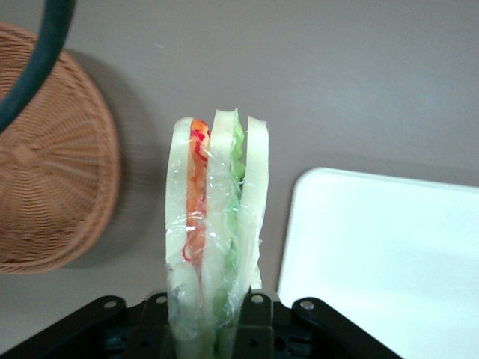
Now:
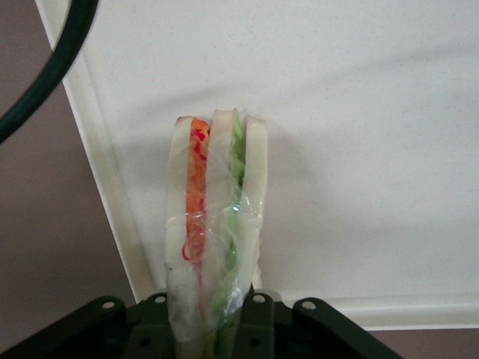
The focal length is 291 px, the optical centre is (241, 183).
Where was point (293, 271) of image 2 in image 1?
hidden
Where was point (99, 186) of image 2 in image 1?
[283, 272]
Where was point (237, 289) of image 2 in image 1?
moved
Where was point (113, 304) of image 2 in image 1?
on the gripper
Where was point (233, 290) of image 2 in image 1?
moved
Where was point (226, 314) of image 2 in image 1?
on the gripper
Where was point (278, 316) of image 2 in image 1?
on the gripper
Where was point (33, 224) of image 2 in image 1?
hidden
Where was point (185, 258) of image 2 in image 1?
moved
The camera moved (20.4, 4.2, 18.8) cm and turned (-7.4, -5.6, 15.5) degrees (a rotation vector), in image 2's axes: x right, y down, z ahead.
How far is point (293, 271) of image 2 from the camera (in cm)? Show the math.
Same point in image 1: hidden, so can't triangulate
Estimated depth ≈ 19.8 cm
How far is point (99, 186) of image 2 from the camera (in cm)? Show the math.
Same point in image 1: (283, 272)
Lens distortion: small
Without the rotation = (283, 272) rotated by (7.4, 5.6, -15.5) degrees = (328, 216)
Parallax in x = 328 − 99 = 229 px
Pixels from centre = 328 − 241 = 87 px
Depth = (focal length × move right − pixels from centre × move ahead) / parallax = (291 × 20.4 − 87 × 18.8) / 229 = (5936.4 − 1635.6) / 229 = 4300.8 / 229 = 18.8 cm
